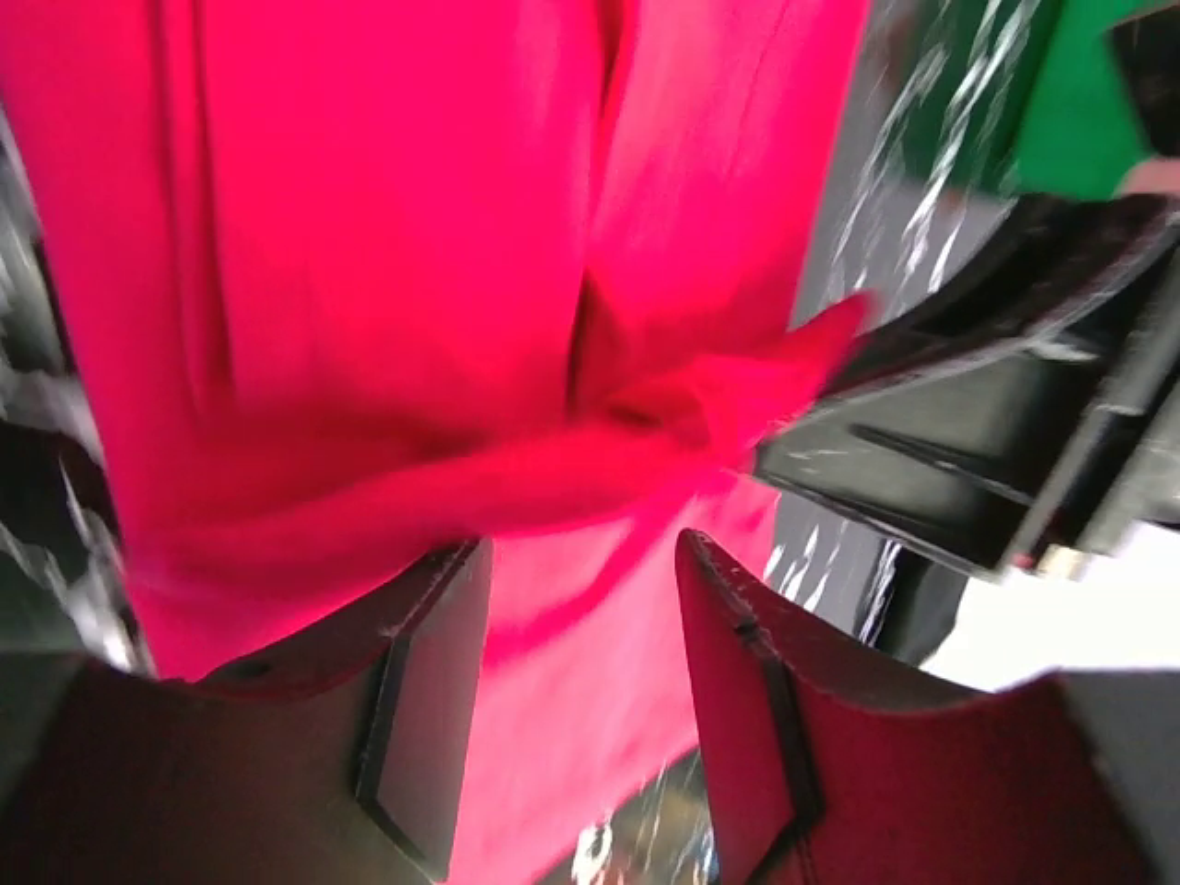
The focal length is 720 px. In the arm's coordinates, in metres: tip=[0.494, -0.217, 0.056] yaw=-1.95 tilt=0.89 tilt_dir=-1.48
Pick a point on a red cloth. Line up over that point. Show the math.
Red cloth: pixel (419, 275)
Spot straight below the gripper: (552, 524)
Error right in the picture ≈ -0.016 m
Error up in the picture ≈ 0.054 m
Picture right, in the arm's axes = (cos(yaw), sin(yaw)) = (cos(-1.95), sin(-1.95)) = (-0.370, -0.929)
Picture up, in the arm's axes = (-sin(yaw), cos(yaw)) = (0.929, -0.370)
Move = error right · picture right + error up · picture up = -0.016 · (-0.370, -0.929) + 0.054 · (0.929, -0.370) = (0.056, -0.005) m
New position = tip + move = (0.494, -0.217) + (0.056, -0.005) = (0.550, -0.222) m
Length of the move = √(0.056² + (-0.005)²) = 0.056 m
Lined up to begin with (within 0.02 m)? 0.056 ≥ 0.02, so no
